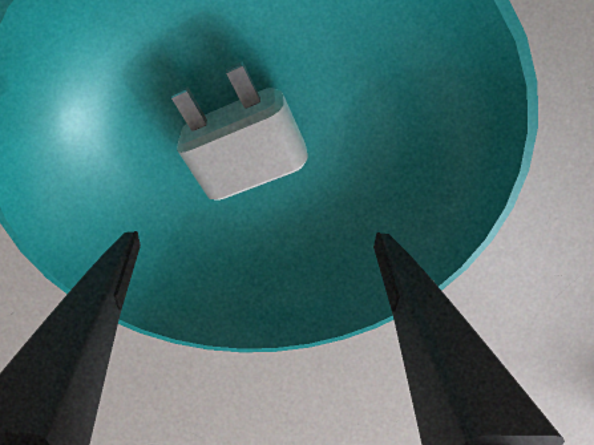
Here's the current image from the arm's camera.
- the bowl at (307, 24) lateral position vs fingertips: right 0.7 inches
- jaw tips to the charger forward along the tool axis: 1.4 inches
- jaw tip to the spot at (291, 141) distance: 1.6 inches
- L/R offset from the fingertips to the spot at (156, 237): left 1.8 inches
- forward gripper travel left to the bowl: 2.3 inches
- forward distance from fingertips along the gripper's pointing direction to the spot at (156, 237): 1.9 inches
